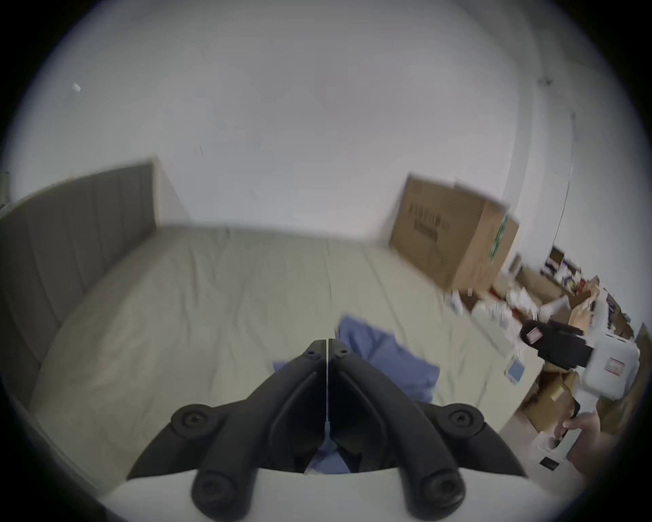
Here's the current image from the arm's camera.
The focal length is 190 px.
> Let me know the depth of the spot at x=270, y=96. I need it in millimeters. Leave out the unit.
715
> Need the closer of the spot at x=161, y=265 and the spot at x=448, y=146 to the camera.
spot at x=161, y=265
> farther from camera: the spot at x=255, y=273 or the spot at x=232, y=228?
spot at x=232, y=228
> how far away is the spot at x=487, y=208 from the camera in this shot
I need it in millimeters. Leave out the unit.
645
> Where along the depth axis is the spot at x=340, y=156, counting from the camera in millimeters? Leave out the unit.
973
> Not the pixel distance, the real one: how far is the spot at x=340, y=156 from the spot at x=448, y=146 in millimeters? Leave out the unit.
864
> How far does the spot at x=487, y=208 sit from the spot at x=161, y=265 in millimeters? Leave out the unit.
1366
